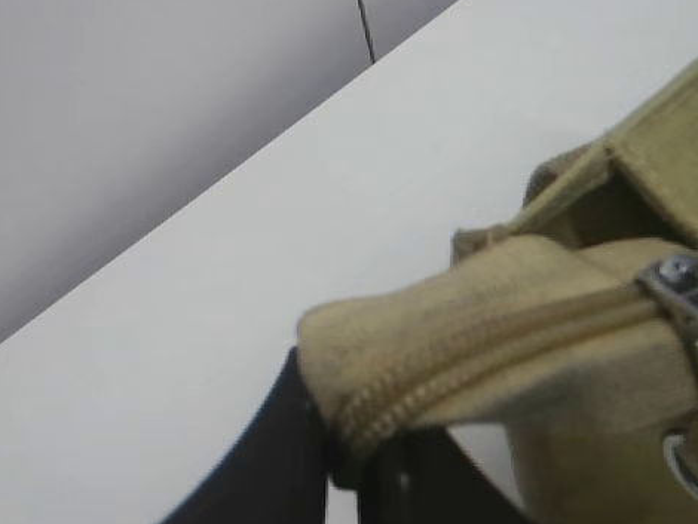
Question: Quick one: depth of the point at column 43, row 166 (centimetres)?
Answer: 42.8 centimetres.

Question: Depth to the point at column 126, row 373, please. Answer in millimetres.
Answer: 392 millimetres.

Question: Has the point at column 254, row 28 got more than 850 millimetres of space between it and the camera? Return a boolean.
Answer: False

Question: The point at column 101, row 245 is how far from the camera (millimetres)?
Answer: 481 millimetres.

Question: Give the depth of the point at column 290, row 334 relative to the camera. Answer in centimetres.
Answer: 38.5 centimetres.

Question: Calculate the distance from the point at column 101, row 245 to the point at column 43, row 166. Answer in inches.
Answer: 2.8 inches.

